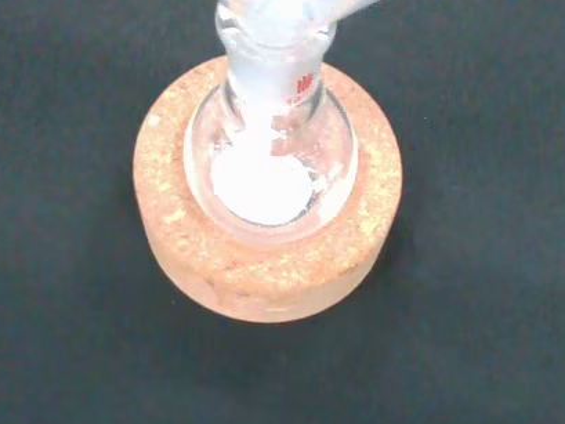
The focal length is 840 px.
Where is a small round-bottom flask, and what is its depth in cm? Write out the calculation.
Position in the image: (270, 147)
Endpoints: (192, 116), (357, 144)
Span in the image = sqrt((357 - 192)^2 + (144 - 116)^2) = 167 px
Actual span: about 4.7 cm
Distance from the camera = focal length * actual span / span in the image = 840 * 4.7 / 167 = 23.6 cm
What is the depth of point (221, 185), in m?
0.232
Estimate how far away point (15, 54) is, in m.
0.277
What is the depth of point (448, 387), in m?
0.258
